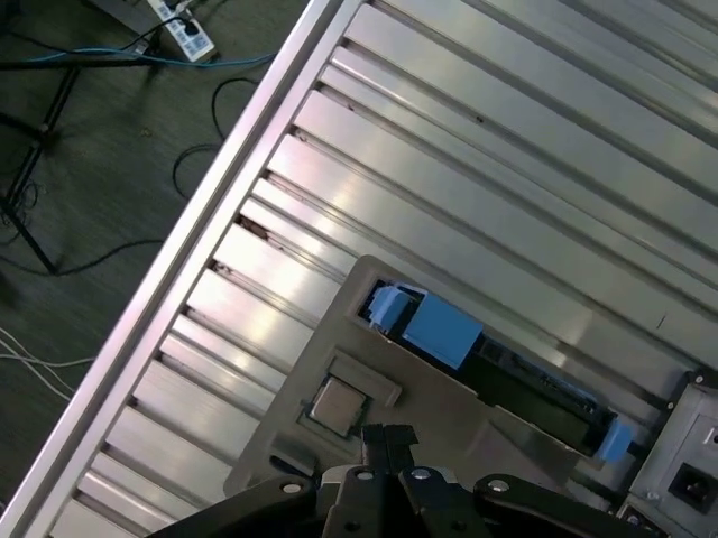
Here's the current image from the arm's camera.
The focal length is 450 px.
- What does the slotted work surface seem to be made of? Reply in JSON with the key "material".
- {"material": "metal"}
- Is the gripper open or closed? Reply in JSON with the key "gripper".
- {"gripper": "closed"}
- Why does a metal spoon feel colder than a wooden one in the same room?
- Metal conducts heat away from your hand faster than wood does.
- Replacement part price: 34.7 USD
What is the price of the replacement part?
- 34.7 USD
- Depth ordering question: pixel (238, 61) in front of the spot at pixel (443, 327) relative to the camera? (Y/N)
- N
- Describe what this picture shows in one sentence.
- A black gripper is over a slotted silver surface holding a grey tray with blue and black parts and a small square metallic piece, with cables on the dark floor to the left.
